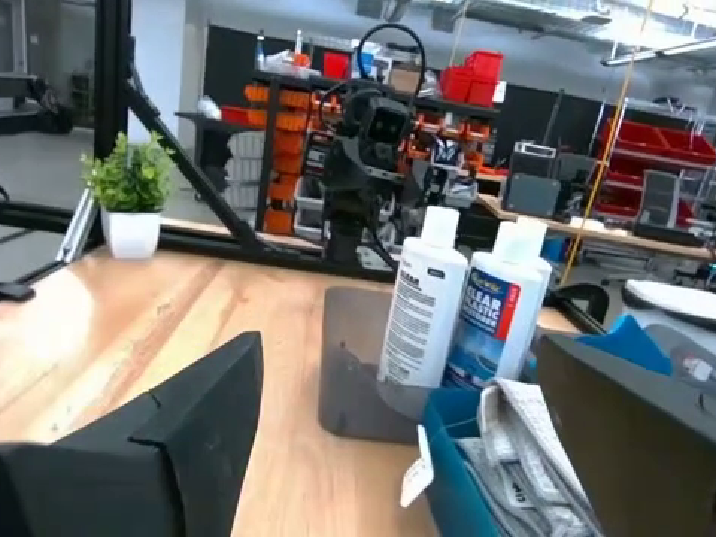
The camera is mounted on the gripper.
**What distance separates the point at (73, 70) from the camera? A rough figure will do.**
about 183 in

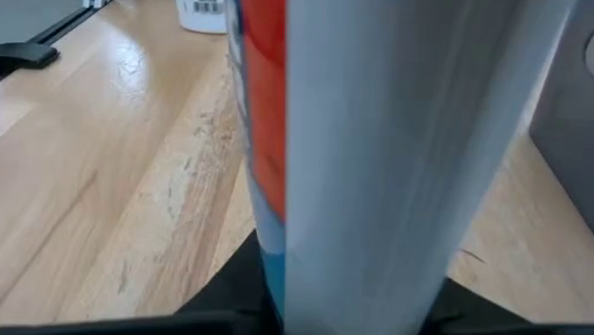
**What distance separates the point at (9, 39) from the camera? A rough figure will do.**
about 12 in

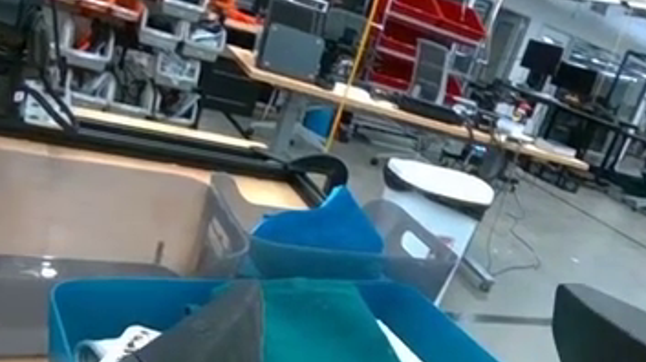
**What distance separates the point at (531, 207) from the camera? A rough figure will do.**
about 195 in

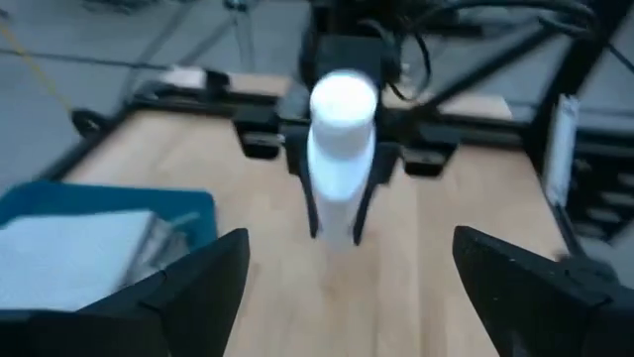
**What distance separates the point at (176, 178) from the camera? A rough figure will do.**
about 19 in

